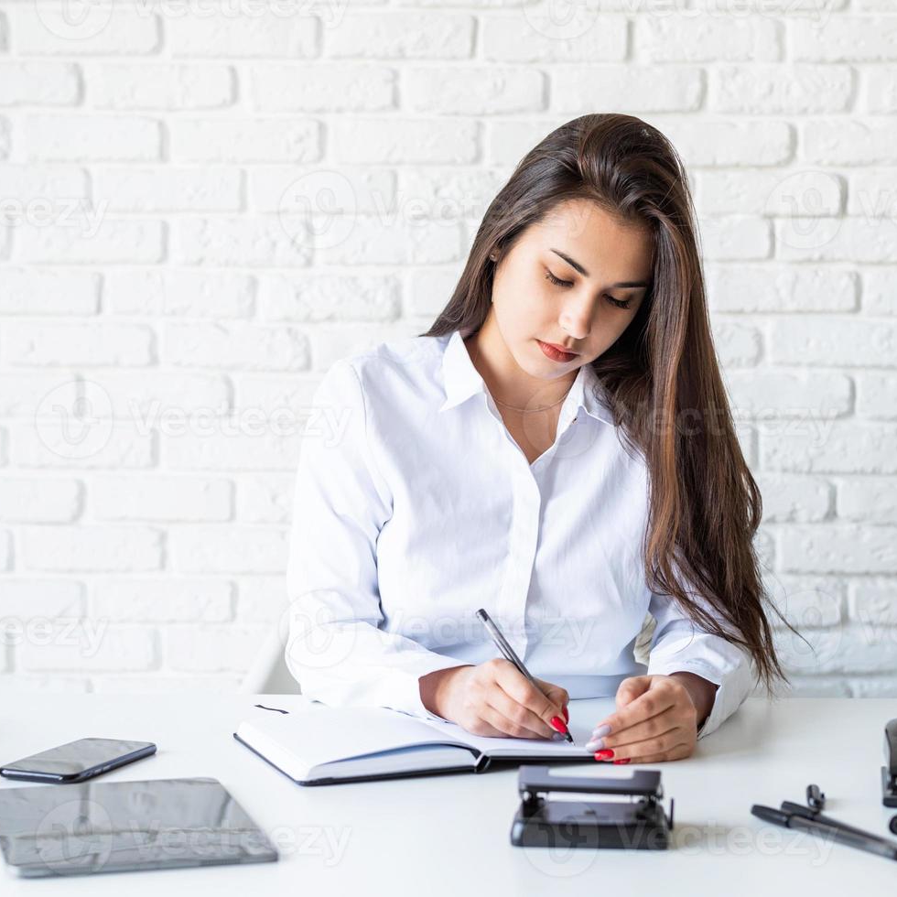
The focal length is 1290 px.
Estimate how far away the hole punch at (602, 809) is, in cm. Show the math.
Opposite edges: (514, 815), (673, 820)
True size across the line of sight ~ 12.8 cm
Apparent size = sqrt((673 - 514)**2 + (820 - 815)**2) = 159 px
Depth = focal length * true size / apparent size = 1290 * 12.8 / 159 = 103.8 cm
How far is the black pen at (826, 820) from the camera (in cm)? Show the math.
Opposite edges: (779, 807), (887, 839)
True size across the line of sight ~ 9.5 cm
Apparent size = sqrt((887 - 779)**2 + (839 - 807)**2) = 113 px
Depth = focal length * true size / apparent size = 1290 * 9.5 / 113 = 108.5 cm
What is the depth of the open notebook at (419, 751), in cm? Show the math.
Opposite edges: (234, 734), (591, 734)
True size across the line of sight ~ 34.6 cm
Apparent size = 591 - 234 = 357 px
Depth = focal length * true size / apparent size = 1290 * 34.6 / 357 = 125.0 cm
